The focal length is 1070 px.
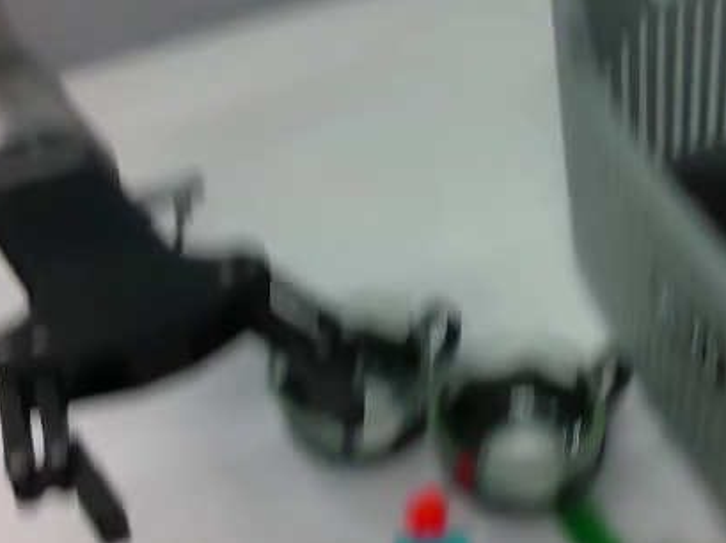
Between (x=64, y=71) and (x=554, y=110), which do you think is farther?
(x=64, y=71)

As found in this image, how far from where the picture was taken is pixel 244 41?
76.5 centimetres

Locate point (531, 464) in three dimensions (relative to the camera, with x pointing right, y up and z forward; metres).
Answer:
(0.075, -0.086, 0.474)

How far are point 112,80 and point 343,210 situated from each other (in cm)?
23.1

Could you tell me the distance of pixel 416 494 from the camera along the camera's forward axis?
47.5 cm

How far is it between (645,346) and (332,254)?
0.672ft

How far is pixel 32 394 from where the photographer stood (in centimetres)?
35.1

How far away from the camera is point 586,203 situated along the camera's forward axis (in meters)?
0.476

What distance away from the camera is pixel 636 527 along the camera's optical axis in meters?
0.443

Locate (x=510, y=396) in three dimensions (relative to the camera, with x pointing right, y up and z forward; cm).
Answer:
(6.6, -5.7, 48.1)

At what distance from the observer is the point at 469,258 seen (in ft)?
1.881

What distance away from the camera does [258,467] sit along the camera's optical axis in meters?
0.501

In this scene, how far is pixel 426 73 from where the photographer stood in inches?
27.60

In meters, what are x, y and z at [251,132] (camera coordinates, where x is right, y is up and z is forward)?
(-0.070, 0.088, 0.688)

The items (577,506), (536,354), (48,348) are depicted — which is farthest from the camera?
(536,354)

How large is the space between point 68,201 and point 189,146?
306 mm

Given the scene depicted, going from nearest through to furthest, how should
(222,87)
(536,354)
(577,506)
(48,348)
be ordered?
1. (48,348)
2. (577,506)
3. (536,354)
4. (222,87)

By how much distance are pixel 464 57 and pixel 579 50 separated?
12.25 inches

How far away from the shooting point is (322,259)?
59.3cm

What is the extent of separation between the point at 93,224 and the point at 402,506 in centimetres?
18.5

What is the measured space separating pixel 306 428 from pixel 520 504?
0.096 meters

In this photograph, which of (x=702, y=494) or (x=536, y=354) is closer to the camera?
(x=702, y=494)

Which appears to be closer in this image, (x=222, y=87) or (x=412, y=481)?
(x=412, y=481)
